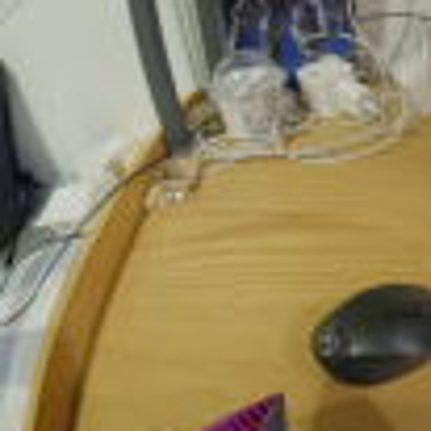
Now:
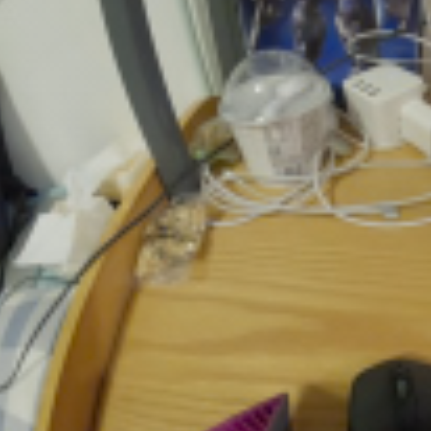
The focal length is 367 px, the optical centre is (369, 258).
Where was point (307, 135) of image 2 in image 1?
[269, 106]
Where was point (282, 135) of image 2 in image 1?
[251, 105]
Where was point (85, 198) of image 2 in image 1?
[97, 173]
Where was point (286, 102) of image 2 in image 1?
[255, 83]
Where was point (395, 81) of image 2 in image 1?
[333, 68]
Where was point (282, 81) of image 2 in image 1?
[252, 70]
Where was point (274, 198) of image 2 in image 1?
[246, 150]
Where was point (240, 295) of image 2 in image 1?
[221, 208]
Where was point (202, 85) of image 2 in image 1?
[193, 82]
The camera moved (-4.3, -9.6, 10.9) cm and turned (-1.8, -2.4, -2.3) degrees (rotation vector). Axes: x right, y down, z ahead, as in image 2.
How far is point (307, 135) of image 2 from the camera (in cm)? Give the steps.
Match in image 1: (269, 106)
Lens distortion: too large to triangulate
Estimated depth ≈ 28.7 cm
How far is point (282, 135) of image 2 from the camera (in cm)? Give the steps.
Match in image 1: (251, 105)
Lens distortion: too large to triangulate
Estimated depth ≈ 27.2 cm
